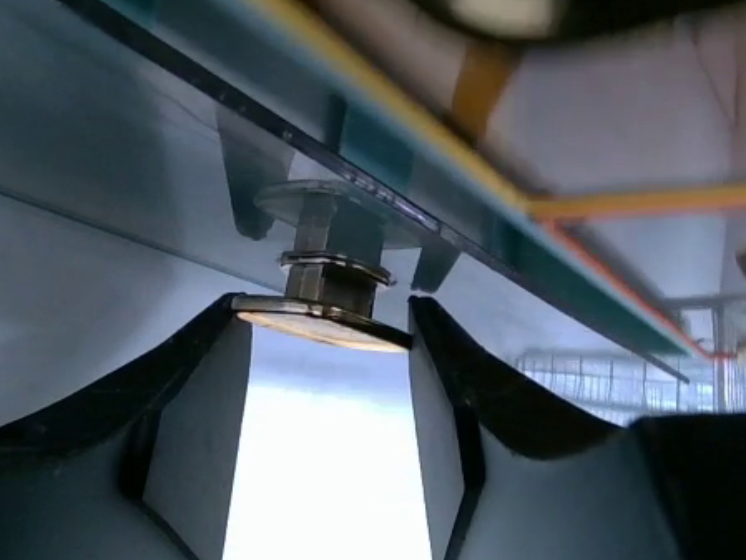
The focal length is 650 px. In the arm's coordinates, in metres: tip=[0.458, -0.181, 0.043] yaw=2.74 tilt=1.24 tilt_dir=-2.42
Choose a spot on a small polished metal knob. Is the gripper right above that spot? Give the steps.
Small polished metal knob: at (318, 275)
Spot straight below the gripper: (324, 307)
Error right in the image ≈ -0.024 m
Error up in the image ≈ 0.005 m
Image right, in the arm's axes = (cos(yaw), sin(yaw)) = (cos(2.74), sin(2.74)) = (-0.920, 0.391)
Image up, in the arm's axes = (-sin(yaw), cos(yaw)) = (-0.391, -0.920)
Move = error right · image right + error up · image up = -0.024 · (-0.920, 0.391) + 0.005 · (-0.391, -0.920) = (0.020, -0.014) m
Goal = tip + move = (0.458, -0.181) + (0.020, -0.014) = (0.478, -0.195) m
Length of the move = √(0.020² + (-0.014)²) = 0.024 m
Lined up (within 0.02 m)? 0.024 ≥ 0.02, so no
